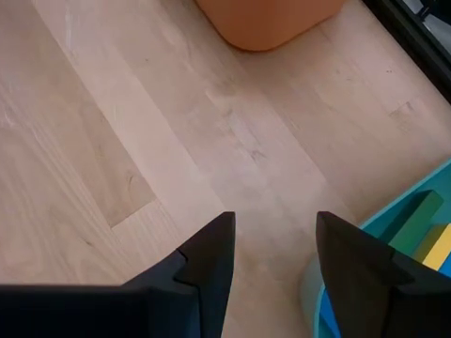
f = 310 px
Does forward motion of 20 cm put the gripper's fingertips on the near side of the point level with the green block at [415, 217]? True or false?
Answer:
False
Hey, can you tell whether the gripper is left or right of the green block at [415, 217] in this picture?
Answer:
left
